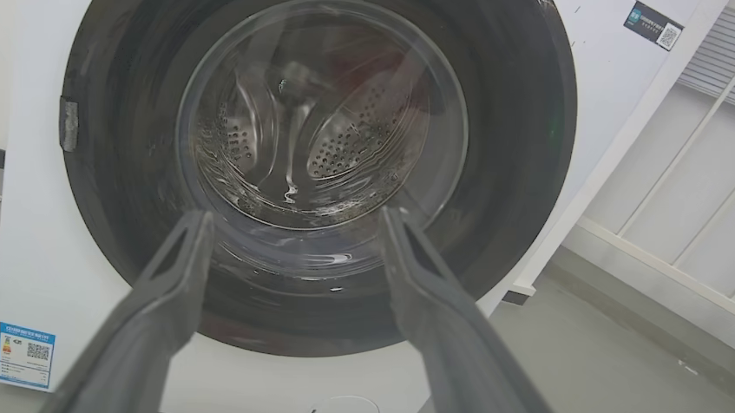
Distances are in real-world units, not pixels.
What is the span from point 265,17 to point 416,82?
0.562ft

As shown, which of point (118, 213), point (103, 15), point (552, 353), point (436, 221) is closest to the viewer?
point (103, 15)

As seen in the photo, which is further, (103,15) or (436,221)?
(436,221)

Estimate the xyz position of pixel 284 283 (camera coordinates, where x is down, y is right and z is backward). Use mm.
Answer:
(94, -102, -508)

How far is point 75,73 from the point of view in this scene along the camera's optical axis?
33.3 centimetres

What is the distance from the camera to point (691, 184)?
161.4 centimetres

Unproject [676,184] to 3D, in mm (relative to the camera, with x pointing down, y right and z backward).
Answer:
(-80, 1091, -1635)

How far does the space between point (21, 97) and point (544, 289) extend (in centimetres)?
169.1

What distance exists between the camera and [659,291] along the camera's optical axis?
172.3 centimetres

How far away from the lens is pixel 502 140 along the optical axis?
45.0 cm

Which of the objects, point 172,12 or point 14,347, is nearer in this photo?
point 172,12

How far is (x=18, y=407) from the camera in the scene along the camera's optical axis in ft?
1.71

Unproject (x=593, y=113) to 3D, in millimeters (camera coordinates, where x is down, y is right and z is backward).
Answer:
(-101, 241, -485)

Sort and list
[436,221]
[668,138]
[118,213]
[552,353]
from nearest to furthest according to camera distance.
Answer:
[118,213] → [436,221] → [552,353] → [668,138]

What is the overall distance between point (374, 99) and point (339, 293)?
0.768 ft

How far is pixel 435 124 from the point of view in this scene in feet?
1.58

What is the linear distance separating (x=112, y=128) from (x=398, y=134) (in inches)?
12.02

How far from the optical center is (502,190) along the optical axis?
0.47 meters

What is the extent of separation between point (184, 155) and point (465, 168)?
1.005ft

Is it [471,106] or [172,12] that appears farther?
[471,106]

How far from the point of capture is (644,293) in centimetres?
174.0

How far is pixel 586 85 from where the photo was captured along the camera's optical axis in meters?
0.47

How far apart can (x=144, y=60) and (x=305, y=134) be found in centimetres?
19.2
